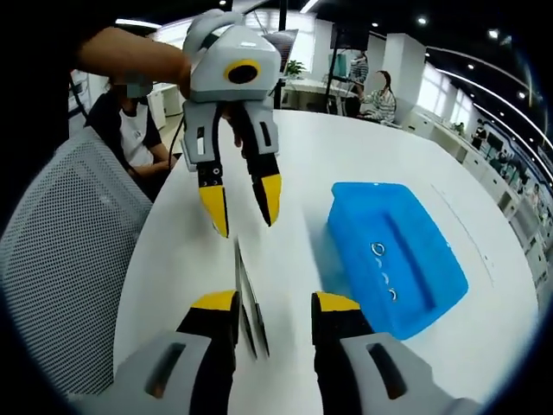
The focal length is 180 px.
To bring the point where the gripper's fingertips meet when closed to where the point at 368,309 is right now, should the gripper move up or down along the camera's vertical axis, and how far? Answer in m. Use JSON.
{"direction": "down", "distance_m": 0.021}

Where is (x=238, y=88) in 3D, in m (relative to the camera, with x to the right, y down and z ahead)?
(-0.034, -0.106, 0.129)

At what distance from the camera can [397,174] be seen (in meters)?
0.339

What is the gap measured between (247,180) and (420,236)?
0.847 ft

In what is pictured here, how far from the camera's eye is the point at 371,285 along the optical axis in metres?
0.123

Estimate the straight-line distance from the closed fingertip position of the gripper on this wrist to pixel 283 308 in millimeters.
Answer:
31

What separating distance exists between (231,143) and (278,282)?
0.315 metres

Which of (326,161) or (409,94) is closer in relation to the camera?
(326,161)

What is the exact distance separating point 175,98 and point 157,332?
405.9 centimetres

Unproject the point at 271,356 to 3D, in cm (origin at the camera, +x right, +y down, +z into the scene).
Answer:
(-0.5, 11.7, 11.3)

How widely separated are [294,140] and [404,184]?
0.266m

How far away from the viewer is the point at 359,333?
6.3 cm

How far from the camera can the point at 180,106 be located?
290.9cm

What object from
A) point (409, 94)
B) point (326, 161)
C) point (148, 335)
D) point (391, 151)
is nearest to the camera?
point (148, 335)

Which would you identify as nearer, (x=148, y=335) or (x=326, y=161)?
(x=148, y=335)

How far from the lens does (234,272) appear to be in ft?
0.549

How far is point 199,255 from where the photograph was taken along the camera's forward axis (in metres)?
0.177

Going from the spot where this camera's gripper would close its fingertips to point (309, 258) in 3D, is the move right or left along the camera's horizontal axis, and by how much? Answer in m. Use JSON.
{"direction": "right", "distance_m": 0.029}

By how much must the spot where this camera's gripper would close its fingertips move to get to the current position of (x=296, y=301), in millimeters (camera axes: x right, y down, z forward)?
(13, 20, 26)

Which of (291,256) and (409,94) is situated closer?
(291,256)

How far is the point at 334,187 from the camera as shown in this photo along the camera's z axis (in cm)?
18.9

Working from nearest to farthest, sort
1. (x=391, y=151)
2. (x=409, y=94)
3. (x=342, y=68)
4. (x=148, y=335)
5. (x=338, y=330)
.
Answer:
(x=338, y=330)
(x=148, y=335)
(x=391, y=151)
(x=342, y=68)
(x=409, y=94)

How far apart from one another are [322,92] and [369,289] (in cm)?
212.5

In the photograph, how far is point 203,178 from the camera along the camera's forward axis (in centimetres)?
14.5

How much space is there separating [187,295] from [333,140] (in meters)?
0.442

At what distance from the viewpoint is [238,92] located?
5.34 inches

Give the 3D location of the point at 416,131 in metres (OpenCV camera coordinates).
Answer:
(2.413, -1.385, 2.262)
